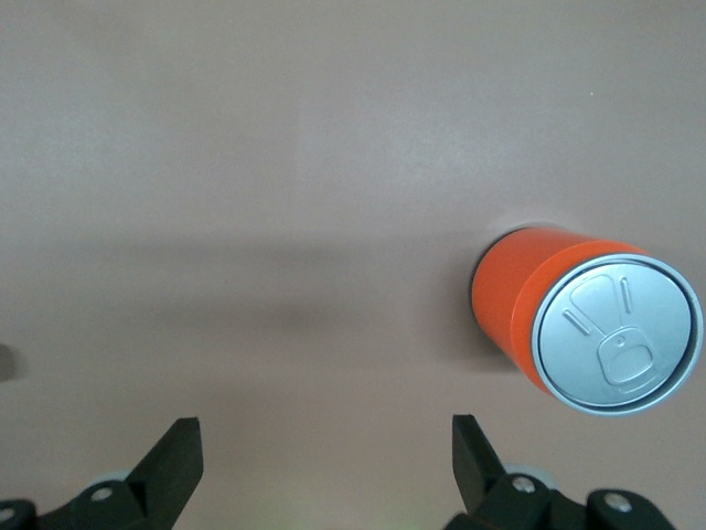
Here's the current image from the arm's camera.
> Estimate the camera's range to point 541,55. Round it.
approx. 55 centimeters
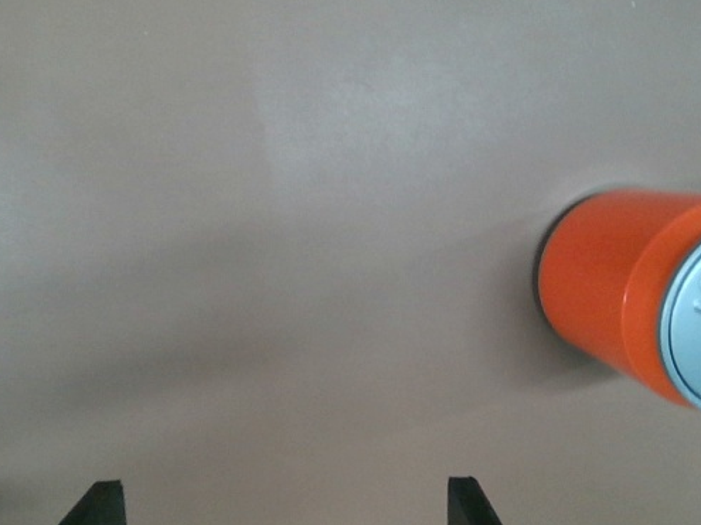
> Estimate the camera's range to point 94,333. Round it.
approx. 58 centimeters
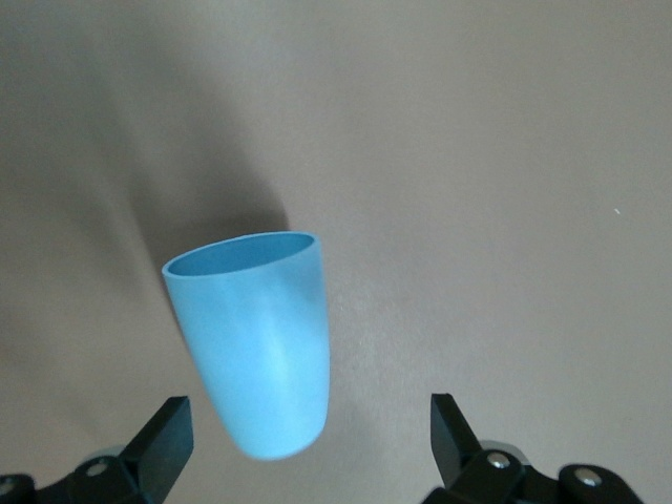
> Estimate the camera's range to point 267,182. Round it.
approx. 24 centimeters
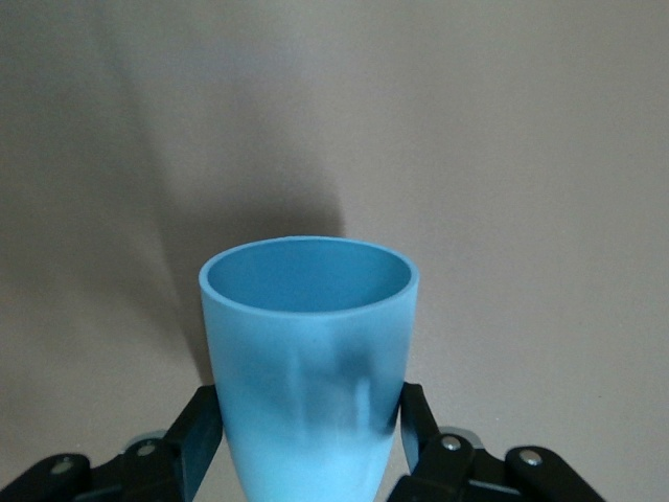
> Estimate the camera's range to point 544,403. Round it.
approx. 24 centimeters
